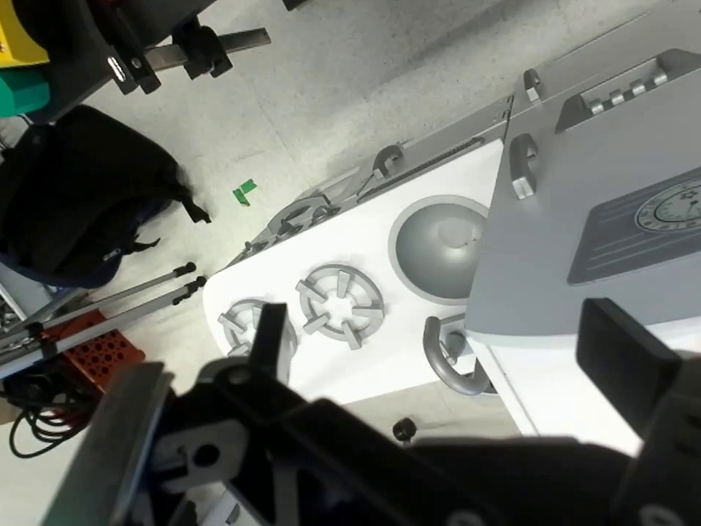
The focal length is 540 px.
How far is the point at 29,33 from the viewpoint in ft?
1.356

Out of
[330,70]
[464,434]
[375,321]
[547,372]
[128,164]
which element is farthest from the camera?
[464,434]

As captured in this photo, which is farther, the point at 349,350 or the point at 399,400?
the point at 399,400

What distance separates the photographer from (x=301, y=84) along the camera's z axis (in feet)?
3.732

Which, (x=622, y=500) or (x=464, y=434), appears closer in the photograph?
(x=622, y=500)

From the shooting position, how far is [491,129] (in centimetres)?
75.0

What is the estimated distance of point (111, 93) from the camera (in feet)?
4.198

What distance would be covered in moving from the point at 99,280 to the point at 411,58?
2.838 ft

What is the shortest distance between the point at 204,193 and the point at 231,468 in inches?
50.32

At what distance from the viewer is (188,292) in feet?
4.636

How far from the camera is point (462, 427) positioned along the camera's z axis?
1.445 metres

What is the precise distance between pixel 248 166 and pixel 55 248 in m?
0.459

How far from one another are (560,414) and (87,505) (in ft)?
1.737

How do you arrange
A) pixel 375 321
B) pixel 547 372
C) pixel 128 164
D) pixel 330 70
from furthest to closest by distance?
pixel 128 164 > pixel 330 70 > pixel 375 321 > pixel 547 372

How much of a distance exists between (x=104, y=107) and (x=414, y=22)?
2.555ft

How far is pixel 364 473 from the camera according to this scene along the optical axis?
8.0 centimetres

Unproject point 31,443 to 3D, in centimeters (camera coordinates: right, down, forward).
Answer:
(-113.6, 64.2, 189.1)

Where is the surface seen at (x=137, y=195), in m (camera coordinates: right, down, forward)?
(-0.493, -0.156, 1.232)

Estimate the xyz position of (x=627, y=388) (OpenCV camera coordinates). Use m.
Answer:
(0.070, 0.032, 0.136)

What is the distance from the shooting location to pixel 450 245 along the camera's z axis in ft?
2.499

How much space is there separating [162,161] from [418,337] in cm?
81.2

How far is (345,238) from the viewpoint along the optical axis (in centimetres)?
77.1

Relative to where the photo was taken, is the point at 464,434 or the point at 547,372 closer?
the point at 547,372
